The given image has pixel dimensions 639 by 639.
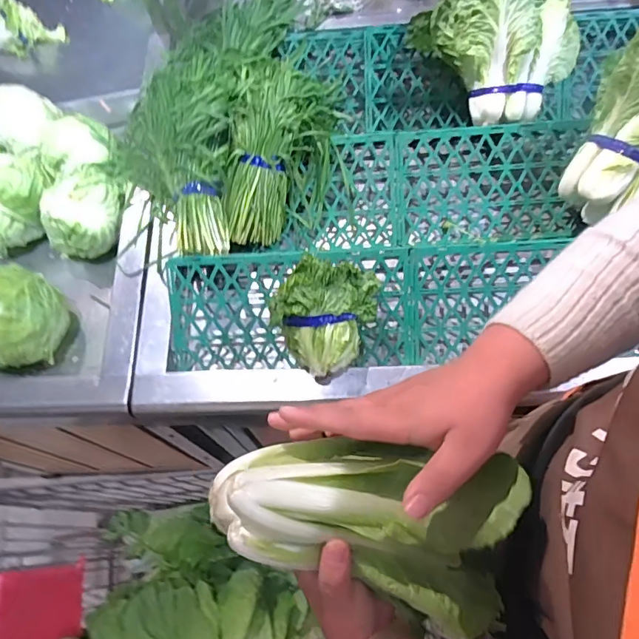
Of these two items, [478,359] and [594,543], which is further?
[478,359]

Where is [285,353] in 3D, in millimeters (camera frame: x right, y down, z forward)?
(-55, 54, 723)

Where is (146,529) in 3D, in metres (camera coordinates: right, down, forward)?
(-0.335, 0.406, 0.869)

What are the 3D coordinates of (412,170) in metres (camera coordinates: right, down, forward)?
(0.171, -0.275, 0.827)

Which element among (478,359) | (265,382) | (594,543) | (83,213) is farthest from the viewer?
(83,213)

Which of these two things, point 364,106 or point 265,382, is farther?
point 364,106

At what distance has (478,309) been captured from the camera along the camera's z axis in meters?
0.737

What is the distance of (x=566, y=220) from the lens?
790mm

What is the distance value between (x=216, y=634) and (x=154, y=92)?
3.019 feet

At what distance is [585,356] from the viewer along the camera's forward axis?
328mm

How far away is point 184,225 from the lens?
0.710 metres

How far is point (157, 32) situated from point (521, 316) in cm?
96.9

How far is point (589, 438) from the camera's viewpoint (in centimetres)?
32.0

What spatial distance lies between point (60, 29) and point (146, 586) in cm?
135.7

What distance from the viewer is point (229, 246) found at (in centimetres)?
74.9

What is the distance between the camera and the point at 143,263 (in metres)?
0.753

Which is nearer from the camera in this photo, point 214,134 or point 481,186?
point 214,134

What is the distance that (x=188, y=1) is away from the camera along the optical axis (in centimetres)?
96.0

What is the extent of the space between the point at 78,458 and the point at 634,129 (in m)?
1.359

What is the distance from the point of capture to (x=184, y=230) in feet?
2.317

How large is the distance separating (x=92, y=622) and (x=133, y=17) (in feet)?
4.786

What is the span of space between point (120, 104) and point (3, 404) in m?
0.712

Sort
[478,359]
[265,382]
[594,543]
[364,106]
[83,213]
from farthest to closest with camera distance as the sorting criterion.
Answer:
1. [364,106]
2. [83,213]
3. [265,382]
4. [478,359]
5. [594,543]
